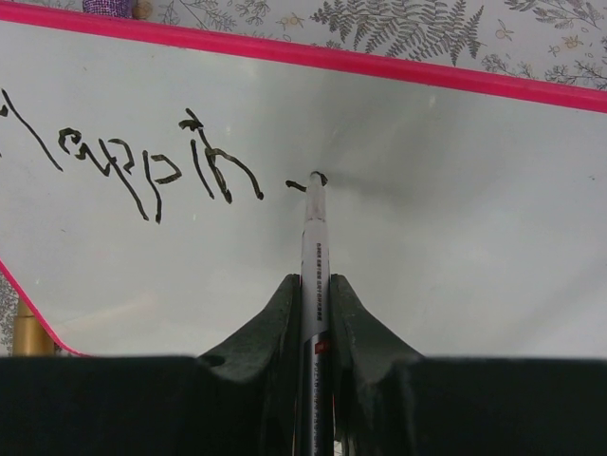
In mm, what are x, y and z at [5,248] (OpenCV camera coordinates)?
(-190, 13, 265)

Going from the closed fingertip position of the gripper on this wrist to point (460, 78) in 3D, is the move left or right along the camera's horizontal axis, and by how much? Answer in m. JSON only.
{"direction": "right", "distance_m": 0.047}

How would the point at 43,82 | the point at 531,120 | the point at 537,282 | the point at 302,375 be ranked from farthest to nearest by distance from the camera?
the point at 537,282
the point at 43,82
the point at 531,120
the point at 302,375

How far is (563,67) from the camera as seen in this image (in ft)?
1.194

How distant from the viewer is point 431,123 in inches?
5.75

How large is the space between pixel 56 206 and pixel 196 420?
228mm

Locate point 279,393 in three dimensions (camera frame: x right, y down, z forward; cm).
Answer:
(-0.4, 2.8, 6.8)

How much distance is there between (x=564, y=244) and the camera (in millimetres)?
171

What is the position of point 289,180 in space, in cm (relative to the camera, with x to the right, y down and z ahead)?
(-0.6, -2.1, 17.9)

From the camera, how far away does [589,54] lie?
1.190 feet

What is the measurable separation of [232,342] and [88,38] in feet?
0.427

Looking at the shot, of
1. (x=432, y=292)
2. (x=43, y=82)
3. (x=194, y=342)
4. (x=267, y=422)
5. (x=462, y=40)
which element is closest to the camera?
(x=267, y=422)

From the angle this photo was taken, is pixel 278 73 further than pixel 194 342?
No

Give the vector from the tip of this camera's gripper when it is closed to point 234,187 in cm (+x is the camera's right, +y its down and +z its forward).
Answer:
(-3.6, -3.8, 4.0)

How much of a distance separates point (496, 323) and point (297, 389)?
0.161 m

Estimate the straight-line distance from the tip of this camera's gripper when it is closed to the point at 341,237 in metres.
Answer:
0.052

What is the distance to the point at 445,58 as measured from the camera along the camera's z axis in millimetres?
373

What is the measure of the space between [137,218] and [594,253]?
0.219 meters

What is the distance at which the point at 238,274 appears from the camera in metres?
0.236

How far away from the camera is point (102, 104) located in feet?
0.564

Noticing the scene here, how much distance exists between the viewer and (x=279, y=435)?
2.73 inches

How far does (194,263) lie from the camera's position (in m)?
0.238

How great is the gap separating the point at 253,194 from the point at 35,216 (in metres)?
0.137

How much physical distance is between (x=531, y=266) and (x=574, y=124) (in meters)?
0.074

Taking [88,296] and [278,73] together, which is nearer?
[278,73]

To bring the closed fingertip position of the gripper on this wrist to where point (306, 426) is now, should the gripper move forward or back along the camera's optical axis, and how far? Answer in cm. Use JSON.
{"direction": "back", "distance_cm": 5.7}

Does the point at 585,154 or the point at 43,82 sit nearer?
the point at 585,154
